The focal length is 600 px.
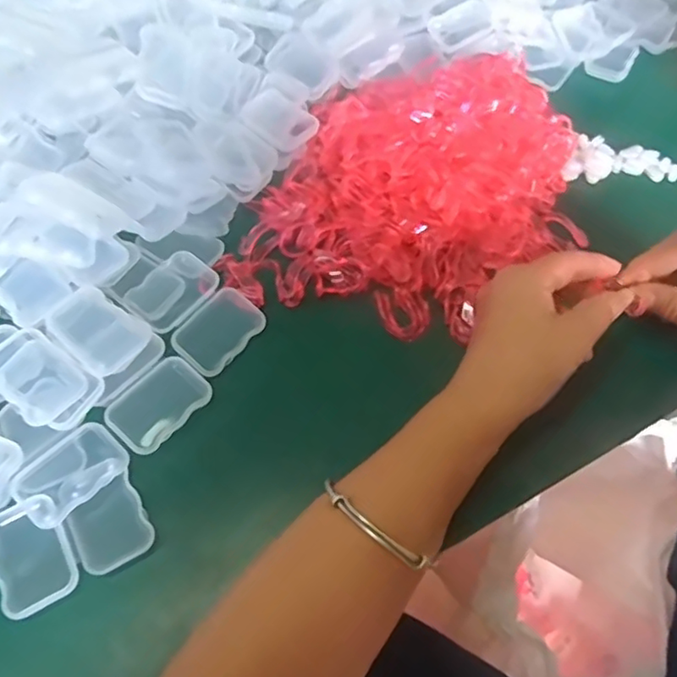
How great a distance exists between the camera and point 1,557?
302mm

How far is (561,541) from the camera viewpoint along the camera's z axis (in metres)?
0.71

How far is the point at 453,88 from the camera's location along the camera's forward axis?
1.471 ft

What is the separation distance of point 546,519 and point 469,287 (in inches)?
17.96

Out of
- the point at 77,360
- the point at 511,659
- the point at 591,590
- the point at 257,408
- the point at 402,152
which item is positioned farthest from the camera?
the point at 591,590

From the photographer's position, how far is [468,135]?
0.42 m

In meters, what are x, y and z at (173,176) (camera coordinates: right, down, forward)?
(-0.108, -0.106, 0.391)

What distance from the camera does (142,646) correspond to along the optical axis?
0.29 metres

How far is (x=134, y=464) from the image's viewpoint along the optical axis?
327 mm

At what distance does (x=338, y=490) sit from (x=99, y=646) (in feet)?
0.46

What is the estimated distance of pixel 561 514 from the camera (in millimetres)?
727

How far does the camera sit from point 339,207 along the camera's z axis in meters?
0.42

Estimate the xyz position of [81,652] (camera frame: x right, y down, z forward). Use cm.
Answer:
(-12.4, 15.2, 29.0)

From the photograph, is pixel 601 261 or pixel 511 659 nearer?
pixel 601 261

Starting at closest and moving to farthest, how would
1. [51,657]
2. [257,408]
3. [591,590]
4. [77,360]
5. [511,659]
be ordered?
[51,657] < [77,360] < [257,408] < [511,659] < [591,590]

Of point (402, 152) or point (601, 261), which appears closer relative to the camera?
point (601, 261)

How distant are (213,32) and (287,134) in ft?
0.36

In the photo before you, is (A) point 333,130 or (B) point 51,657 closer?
(B) point 51,657

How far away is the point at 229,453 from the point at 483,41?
419 millimetres

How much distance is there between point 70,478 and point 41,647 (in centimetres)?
8.2

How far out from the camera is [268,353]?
381 millimetres

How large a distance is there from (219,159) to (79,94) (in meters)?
0.10

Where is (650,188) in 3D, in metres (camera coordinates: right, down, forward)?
(0.243, -0.117, 0.466)
